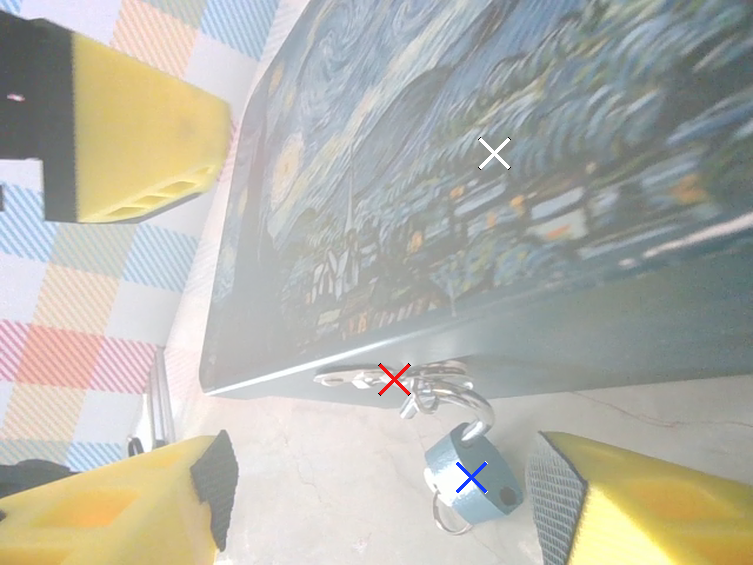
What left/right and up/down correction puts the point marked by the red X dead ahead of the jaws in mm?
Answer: right: 3; up: 13
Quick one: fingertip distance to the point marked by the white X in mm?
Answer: 63
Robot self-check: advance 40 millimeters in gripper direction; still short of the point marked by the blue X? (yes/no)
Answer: No.
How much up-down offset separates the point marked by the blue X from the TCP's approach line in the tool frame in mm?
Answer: down: 26
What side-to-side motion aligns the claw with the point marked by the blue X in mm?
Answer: right: 25
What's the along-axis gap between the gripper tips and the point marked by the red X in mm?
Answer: 9
